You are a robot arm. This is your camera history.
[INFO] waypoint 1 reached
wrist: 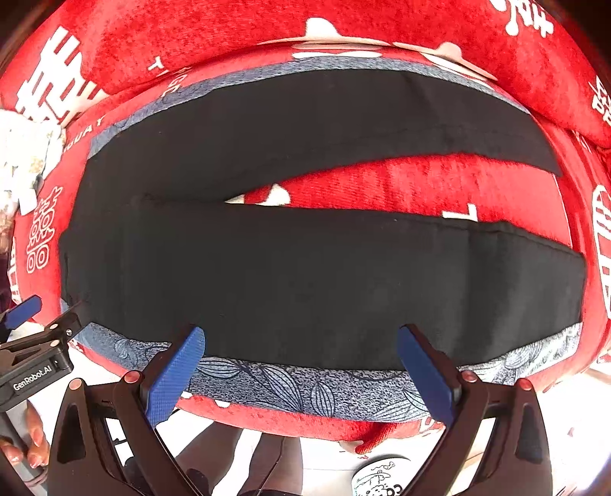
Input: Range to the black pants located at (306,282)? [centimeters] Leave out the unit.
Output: 16.7
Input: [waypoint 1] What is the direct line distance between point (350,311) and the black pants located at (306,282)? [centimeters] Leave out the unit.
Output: 3.7
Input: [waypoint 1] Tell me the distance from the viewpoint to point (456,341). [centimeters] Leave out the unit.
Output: 14.7
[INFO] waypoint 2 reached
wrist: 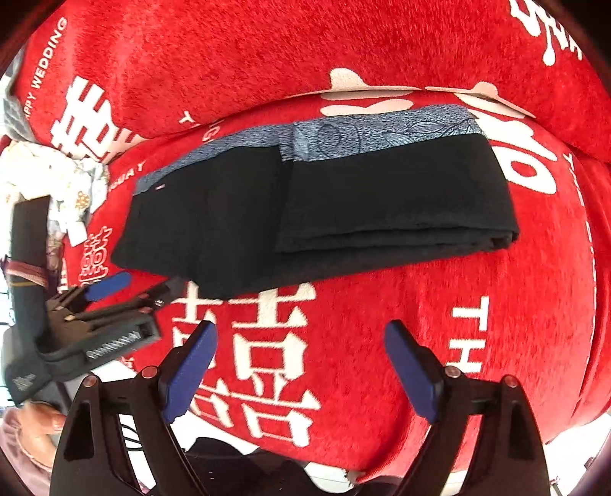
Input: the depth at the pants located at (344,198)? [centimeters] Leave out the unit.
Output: 18.7
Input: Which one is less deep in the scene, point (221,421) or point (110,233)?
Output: point (221,421)
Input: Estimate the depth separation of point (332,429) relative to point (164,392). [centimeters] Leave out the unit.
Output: 13.8
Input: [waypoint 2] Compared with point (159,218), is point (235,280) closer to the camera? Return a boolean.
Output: True
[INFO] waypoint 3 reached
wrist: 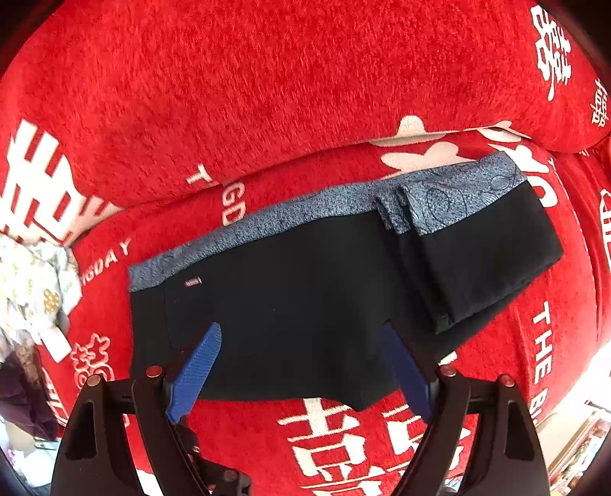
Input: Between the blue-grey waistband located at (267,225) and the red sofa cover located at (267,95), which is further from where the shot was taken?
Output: blue-grey waistband
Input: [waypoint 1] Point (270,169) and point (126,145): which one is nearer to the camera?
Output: point (270,169)
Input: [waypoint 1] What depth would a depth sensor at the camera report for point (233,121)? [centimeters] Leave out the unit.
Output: 20.8
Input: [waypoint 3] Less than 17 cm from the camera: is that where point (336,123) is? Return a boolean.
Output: False
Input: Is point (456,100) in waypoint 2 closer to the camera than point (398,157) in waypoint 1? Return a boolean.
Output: False
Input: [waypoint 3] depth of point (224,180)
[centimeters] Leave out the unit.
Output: 27.1
